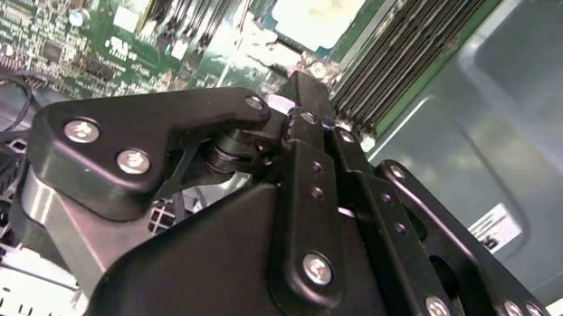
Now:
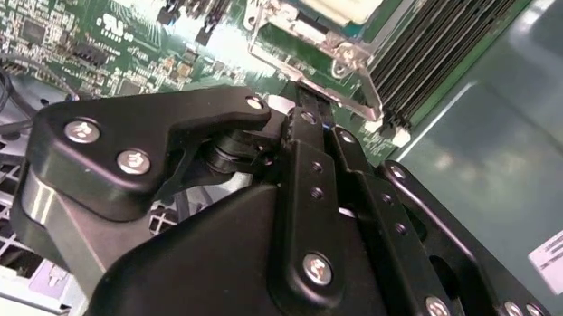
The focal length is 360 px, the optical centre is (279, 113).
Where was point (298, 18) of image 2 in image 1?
[276, 42]
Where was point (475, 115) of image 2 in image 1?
[427, 125]
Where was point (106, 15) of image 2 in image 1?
[113, 38]
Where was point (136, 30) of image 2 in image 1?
[138, 50]
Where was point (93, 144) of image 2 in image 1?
on the gripper
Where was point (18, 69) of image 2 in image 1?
[38, 82]
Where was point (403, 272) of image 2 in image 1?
on the gripper
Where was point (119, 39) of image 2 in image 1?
[124, 58]
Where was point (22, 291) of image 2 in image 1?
[44, 269]
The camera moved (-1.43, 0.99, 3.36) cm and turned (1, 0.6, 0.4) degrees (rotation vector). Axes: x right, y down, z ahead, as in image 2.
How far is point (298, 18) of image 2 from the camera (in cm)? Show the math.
Match in image 1: (276, 42)
Lens distortion: small
Without the rotation = (276, 42) rotated by (-1, -0.6, -0.4) degrees = (272, 49)
Parallax in y = 49 − 18 = 31 px
Pixels from centre = 49 − 113 = -64 px
Depth = (focal length × move down − pixels from centre × move ahead) ÷ parallax = (360 × 0.99 − (-64) × 3.36) ÷ 31 = (356.4 − (-215.04)) ÷ 31 = 571.44 ÷ 31 = 18.4 cm
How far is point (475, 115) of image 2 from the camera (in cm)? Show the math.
Match in image 1: (427, 125)
Lens distortion: small
Without the rotation = (427, 125) rotated by (-1, -0.6, -0.4) degrees = (423, 130)
Parallax in x = 423 − 475 = -52 px
Pixels from centre = 423 − 279 = 144 px
Depth = (focal length × move right − pixels from centre × move ahead) ÷ parallax = (360 × (-1.43) − 144 × 3.36) ÷ (-52) = (-514.8 − 483.84) ÷ (-52) = -998.64 ÷ (-52) = 19.2 cm
